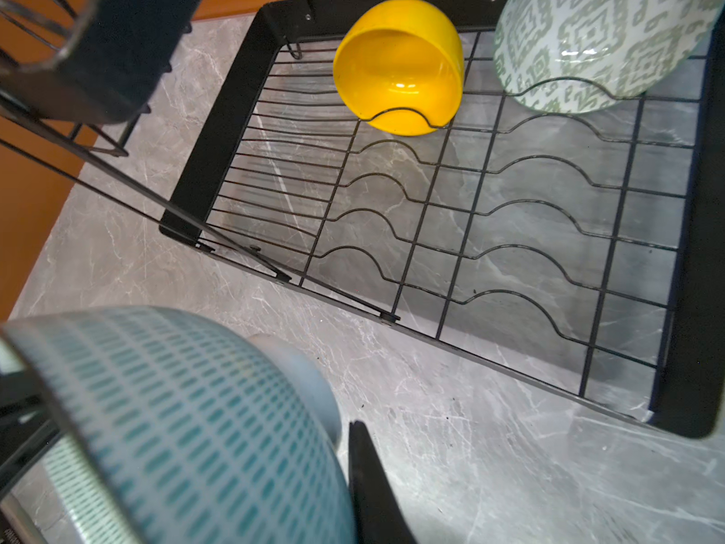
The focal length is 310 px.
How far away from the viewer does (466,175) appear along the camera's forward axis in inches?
11.38

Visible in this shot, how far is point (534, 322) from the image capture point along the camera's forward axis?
25.1 centimetres

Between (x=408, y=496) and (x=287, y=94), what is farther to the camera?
(x=287, y=94)

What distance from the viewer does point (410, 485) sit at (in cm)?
24.4

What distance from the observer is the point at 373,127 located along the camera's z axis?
0.331 metres

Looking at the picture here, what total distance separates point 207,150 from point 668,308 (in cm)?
40.3

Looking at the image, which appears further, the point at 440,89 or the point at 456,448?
the point at 440,89

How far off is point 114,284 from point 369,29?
0.428 meters

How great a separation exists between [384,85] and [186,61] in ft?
1.279

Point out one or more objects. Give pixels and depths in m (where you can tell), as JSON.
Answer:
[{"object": "dish rack", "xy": [720, 236]}, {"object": "yellow bowl", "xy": [400, 70], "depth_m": 0.288}]

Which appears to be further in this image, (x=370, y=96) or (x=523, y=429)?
(x=370, y=96)

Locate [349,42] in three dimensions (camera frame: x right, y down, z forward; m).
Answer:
(-0.012, -0.167, 0.233)

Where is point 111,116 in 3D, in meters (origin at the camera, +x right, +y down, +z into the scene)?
(-0.064, -0.037, 0.070)

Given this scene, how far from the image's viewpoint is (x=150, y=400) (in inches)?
1.74

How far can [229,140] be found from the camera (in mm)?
343

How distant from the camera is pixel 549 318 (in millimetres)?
248

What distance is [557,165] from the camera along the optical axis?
0.892ft

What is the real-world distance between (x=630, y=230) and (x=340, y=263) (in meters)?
0.224
